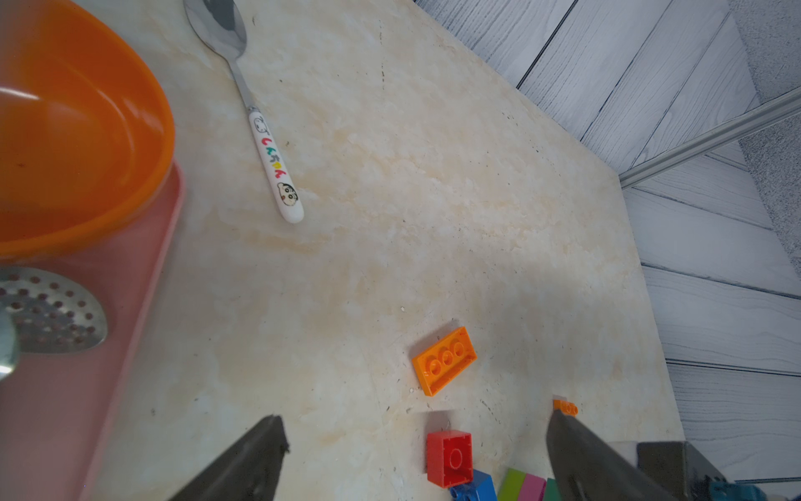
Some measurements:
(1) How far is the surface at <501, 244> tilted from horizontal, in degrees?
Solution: 0
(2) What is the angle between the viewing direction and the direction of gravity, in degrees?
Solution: 38
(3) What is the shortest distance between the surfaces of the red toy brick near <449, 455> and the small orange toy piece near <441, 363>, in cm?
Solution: 3
